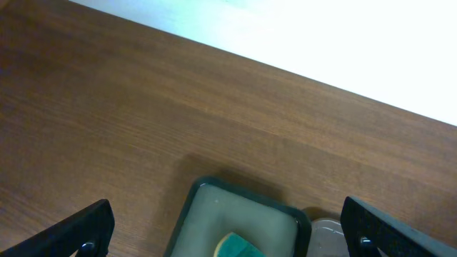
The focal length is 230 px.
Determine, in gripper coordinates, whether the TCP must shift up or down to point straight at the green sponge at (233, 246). Down.
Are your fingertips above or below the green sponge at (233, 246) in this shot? Above.
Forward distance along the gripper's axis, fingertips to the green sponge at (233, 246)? Approximately 15.1 cm.
